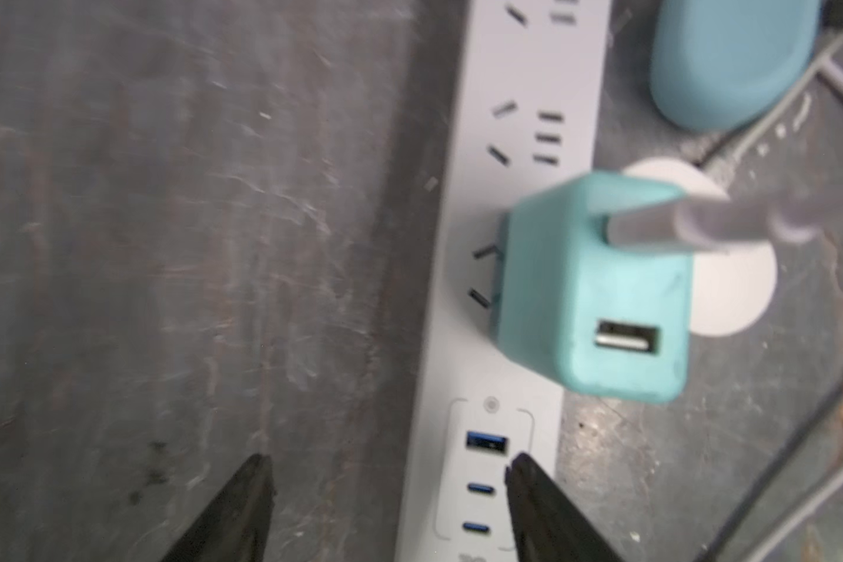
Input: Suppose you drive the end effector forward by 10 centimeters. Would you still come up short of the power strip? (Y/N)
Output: N
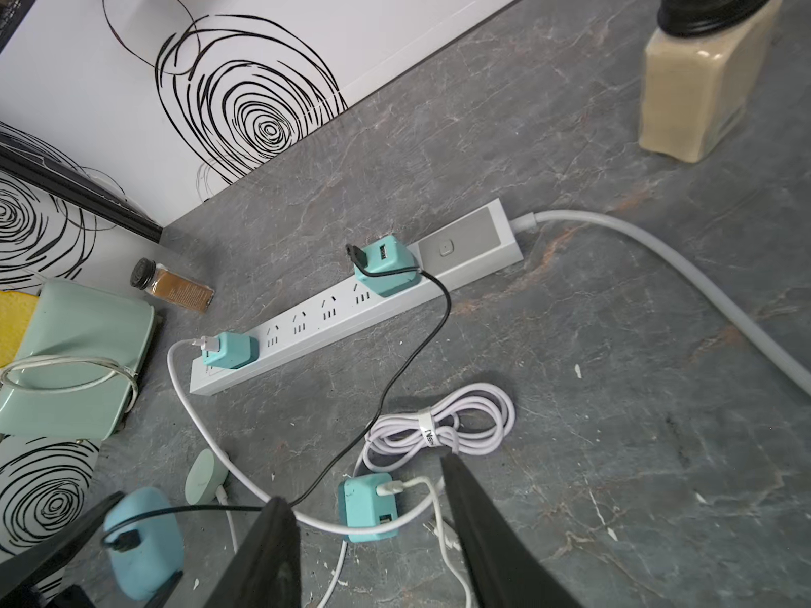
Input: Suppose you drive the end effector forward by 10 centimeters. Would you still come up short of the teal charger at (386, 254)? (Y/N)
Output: Y
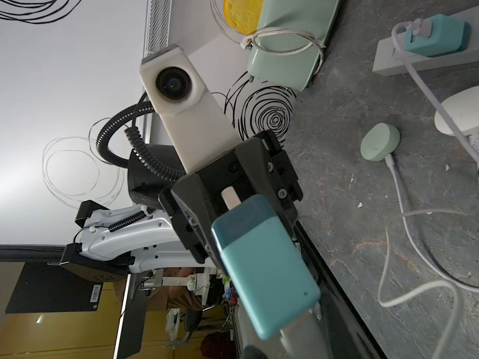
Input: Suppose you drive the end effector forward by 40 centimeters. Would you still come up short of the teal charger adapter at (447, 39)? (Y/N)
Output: N
